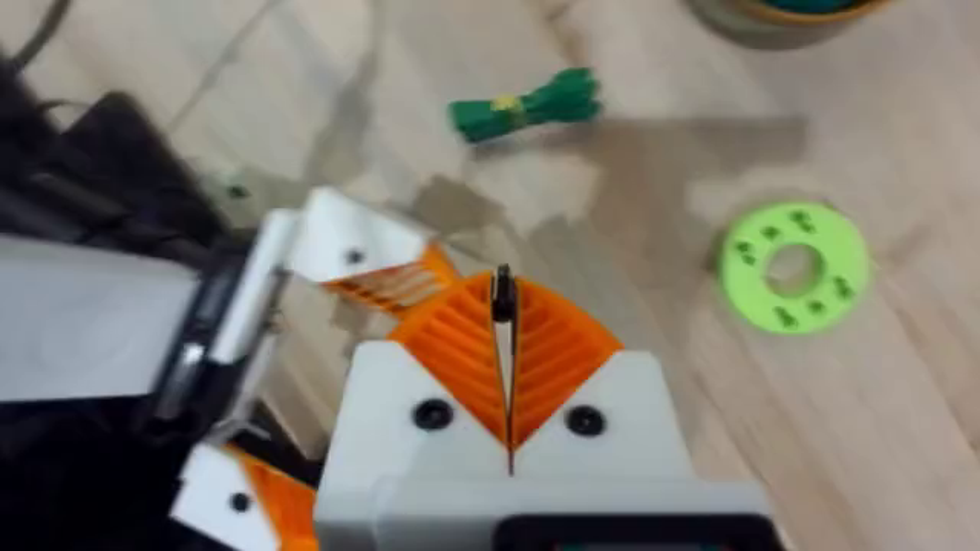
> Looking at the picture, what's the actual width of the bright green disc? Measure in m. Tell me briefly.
The real-world width of the bright green disc is close to 0.090 meters.
